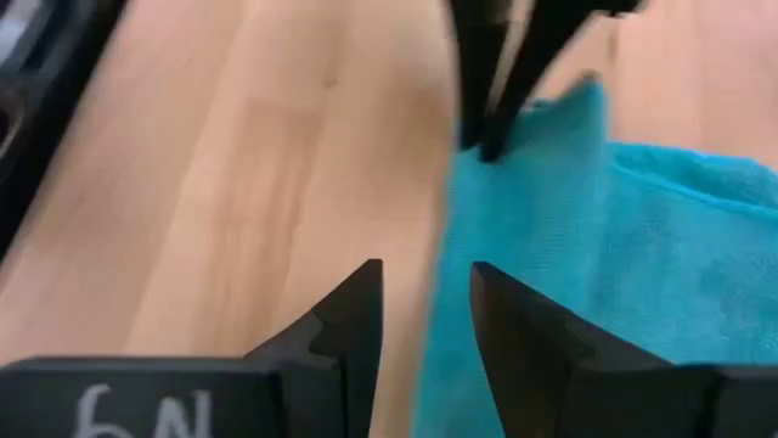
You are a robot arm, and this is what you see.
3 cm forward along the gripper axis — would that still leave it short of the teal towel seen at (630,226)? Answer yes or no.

yes

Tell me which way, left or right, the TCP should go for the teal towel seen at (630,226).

right

